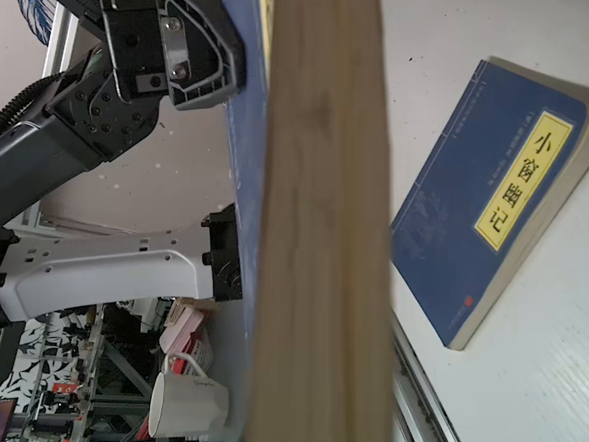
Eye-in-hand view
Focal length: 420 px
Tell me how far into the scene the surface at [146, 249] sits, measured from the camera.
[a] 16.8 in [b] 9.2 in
[a]
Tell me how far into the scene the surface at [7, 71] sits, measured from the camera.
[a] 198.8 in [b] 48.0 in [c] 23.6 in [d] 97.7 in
[c]
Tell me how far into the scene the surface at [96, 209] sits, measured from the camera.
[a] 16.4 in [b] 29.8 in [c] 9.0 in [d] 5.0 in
[b]
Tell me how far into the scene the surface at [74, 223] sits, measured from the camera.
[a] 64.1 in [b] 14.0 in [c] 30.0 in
[c]
